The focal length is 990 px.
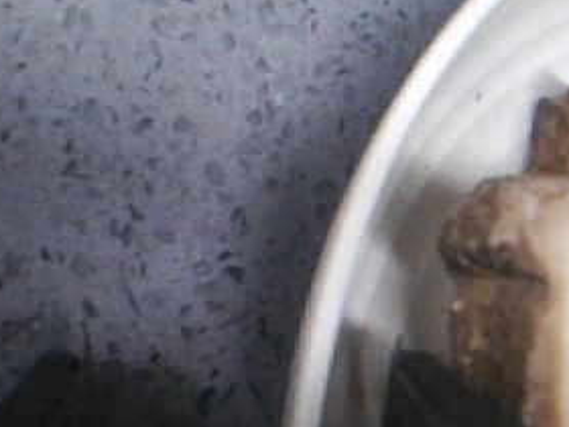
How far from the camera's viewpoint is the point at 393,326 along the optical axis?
145 mm

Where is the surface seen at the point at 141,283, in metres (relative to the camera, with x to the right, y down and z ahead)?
(-0.019, 0.009, 0.132)

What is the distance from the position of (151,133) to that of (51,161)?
0.048 feet

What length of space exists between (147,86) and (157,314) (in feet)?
0.102

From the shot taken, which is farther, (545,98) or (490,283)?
(545,98)

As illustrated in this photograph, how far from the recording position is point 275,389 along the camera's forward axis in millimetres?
140

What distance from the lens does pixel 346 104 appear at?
0.490 ft

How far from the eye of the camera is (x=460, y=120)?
0.149 m

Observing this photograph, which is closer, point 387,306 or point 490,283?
point 490,283

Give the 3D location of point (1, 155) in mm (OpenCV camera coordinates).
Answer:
(-36, -7, 125)

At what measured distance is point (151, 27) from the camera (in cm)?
13.6

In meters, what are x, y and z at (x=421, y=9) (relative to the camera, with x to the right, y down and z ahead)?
(0.022, -0.032, 0.158)

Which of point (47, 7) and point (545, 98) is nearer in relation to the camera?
point (47, 7)

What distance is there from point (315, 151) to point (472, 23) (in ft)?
0.102

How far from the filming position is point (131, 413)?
13.0 centimetres

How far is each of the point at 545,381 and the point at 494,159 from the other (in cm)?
4.9

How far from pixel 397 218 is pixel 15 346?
0.056m

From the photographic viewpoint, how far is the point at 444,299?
0.496ft

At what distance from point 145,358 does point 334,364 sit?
2.6cm

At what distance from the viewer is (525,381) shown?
0.378 ft

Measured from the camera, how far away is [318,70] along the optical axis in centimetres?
14.8
